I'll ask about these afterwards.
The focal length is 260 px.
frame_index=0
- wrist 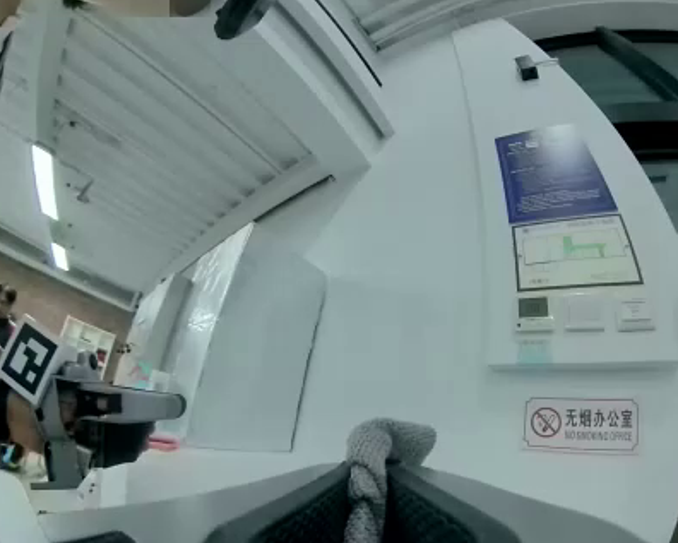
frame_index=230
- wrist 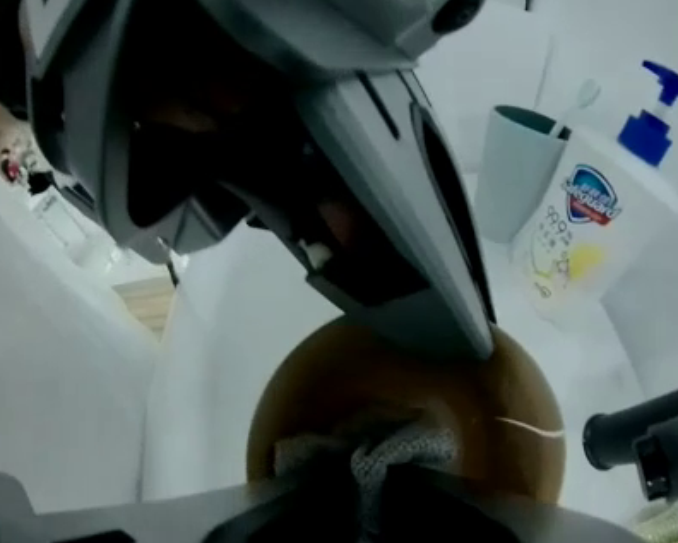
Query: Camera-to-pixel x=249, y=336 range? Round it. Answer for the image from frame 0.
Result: About 73 centimeters
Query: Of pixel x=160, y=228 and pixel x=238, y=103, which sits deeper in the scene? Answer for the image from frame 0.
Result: Pixel x=160, y=228
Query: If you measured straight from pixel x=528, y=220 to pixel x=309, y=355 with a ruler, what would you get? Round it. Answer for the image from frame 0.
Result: About 83 centimeters
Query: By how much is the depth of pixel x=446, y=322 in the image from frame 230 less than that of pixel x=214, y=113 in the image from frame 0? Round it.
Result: 147 centimeters
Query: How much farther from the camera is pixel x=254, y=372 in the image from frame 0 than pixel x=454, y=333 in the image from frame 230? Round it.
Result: 63 centimeters
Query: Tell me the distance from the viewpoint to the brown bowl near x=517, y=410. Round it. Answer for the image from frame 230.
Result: About 7 centimeters
